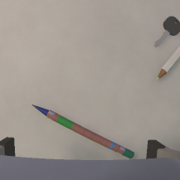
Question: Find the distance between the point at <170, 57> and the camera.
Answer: about 0.234 m

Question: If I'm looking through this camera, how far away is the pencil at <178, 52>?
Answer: about 0.230 m

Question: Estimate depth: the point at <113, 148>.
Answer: about 0.229 m

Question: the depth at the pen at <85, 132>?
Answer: about 0.227 m

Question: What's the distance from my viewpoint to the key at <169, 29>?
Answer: about 0.235 m

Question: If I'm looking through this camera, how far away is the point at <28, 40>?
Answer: about 0.232 m

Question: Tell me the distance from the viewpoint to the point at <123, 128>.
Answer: about 0.239 m

